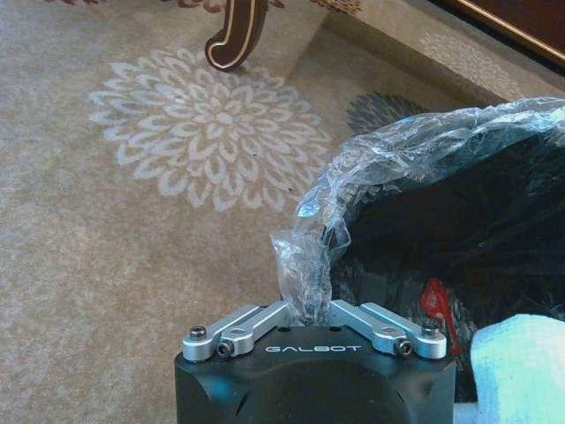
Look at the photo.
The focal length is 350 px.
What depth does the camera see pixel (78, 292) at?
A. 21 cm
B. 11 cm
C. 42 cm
C
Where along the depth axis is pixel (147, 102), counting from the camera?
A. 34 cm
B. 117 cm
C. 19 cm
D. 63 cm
D
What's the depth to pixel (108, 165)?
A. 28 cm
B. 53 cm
B
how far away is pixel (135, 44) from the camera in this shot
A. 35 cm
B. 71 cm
B
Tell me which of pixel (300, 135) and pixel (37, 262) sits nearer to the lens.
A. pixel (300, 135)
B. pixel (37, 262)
B
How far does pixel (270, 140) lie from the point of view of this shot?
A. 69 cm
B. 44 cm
A
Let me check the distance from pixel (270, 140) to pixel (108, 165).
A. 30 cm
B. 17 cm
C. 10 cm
A
